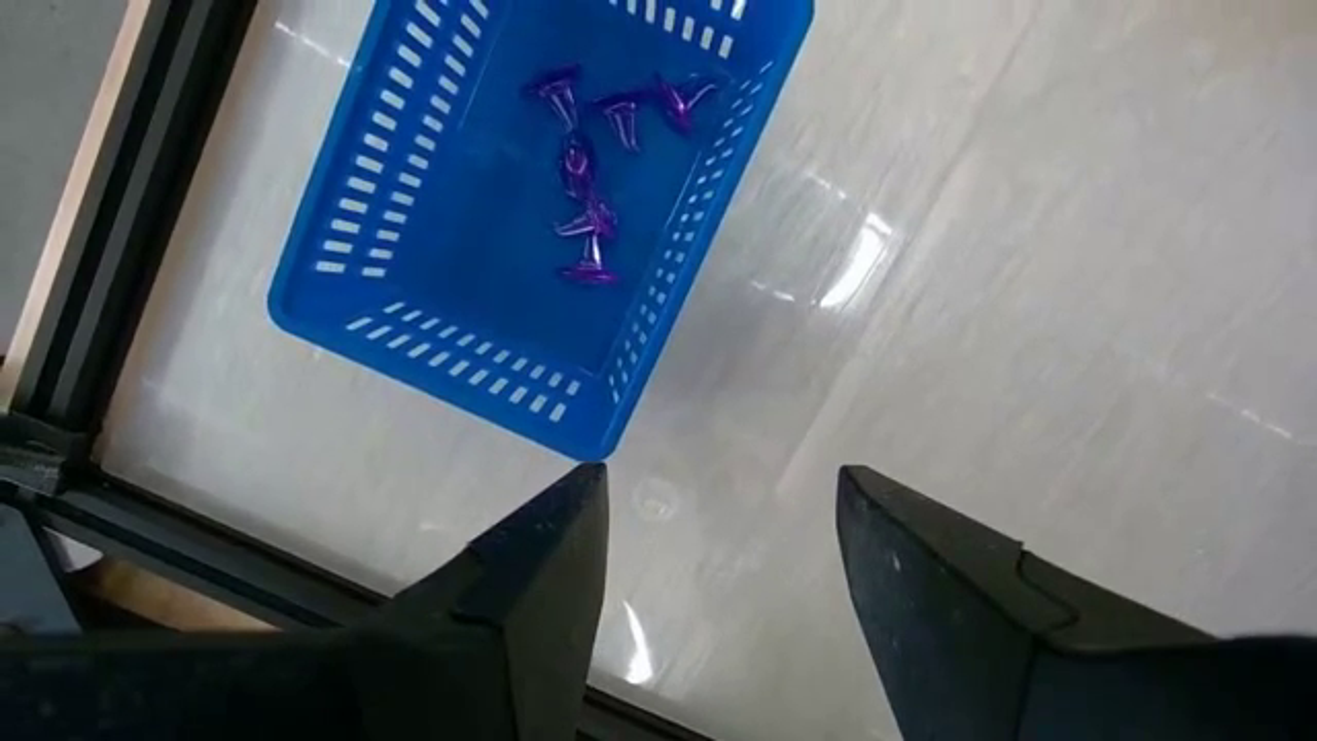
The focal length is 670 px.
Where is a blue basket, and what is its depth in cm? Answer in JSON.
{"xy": [422, 289], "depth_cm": 24.5}
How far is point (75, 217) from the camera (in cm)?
24.1
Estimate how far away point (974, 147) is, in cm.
24.5
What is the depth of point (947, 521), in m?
0.083
